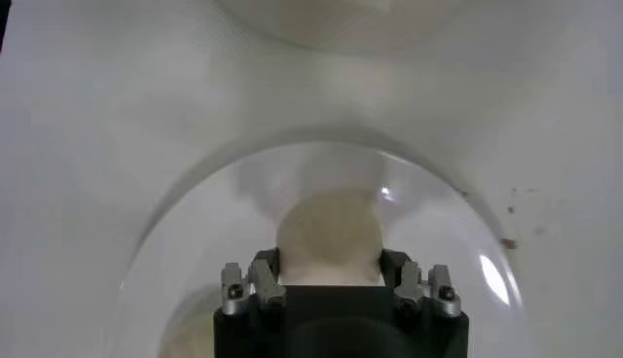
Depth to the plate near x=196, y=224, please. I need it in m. 0.26m
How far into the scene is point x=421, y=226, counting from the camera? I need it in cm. 27cm
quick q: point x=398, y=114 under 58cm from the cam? yep
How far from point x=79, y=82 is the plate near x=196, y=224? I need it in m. 0.17m
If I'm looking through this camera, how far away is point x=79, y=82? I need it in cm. 28cm
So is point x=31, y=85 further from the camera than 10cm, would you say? yep
